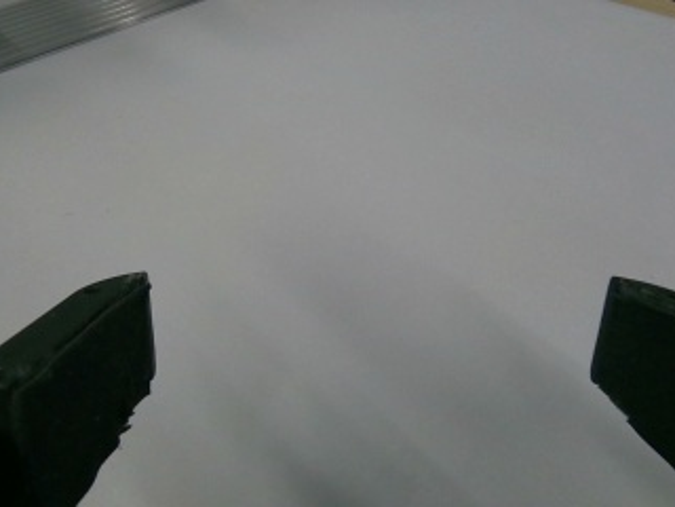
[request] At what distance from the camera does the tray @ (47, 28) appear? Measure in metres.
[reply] 0.320 metres or so.
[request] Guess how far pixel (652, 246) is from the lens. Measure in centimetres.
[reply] It's about 18.6 centimetres away.
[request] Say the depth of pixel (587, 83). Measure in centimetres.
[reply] The camera is 26.4 centimetres from pixel (587, 83).
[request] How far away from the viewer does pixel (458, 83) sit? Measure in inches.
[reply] It's 10.5 inches away.
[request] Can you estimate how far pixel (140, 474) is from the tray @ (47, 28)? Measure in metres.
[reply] Looks like 0.328 metres.
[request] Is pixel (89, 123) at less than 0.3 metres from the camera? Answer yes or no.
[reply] Yes
